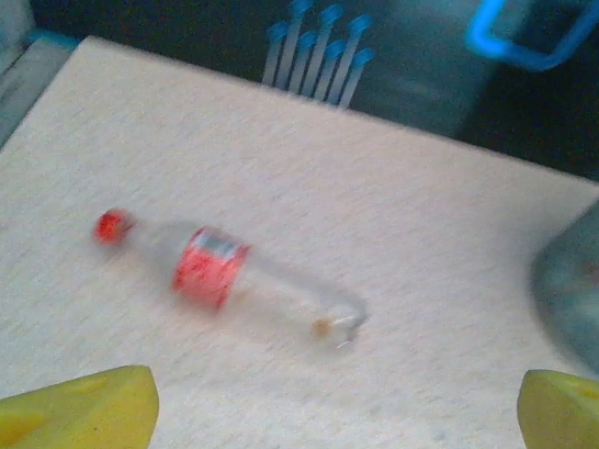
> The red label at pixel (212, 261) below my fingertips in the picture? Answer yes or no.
no
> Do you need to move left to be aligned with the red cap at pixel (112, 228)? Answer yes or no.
yes
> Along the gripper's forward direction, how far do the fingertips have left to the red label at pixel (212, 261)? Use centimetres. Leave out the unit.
23.2
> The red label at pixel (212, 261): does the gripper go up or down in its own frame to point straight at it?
down
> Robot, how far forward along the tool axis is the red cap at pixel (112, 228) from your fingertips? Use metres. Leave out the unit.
0.251
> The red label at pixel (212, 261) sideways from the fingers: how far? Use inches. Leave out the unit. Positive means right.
-4.0
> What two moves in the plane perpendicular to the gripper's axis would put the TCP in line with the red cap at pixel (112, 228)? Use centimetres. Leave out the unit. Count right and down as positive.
(-19.0, 8.6)
